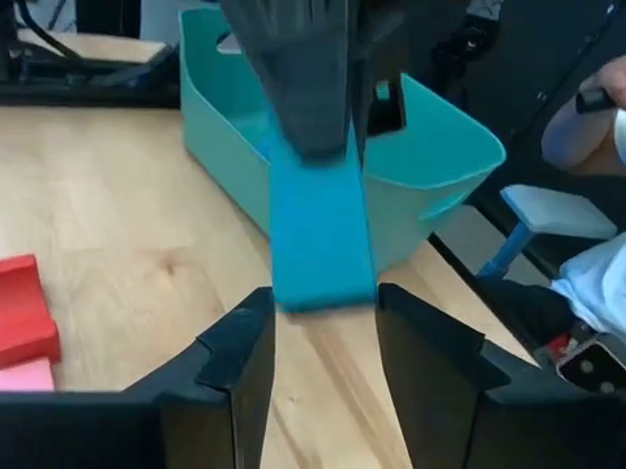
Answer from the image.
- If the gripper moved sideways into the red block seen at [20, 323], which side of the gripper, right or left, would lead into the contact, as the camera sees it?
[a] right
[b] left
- b
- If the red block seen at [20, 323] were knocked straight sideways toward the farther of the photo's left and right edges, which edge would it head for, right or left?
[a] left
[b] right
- b
